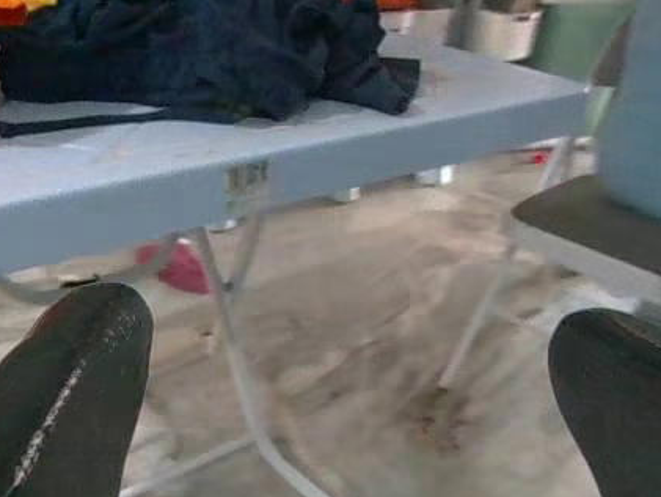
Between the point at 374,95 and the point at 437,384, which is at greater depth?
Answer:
The point at 437,384
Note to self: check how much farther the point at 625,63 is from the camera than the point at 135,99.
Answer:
69.9 cm
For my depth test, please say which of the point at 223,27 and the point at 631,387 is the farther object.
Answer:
The point at 223,27
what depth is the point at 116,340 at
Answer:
8.2 cm
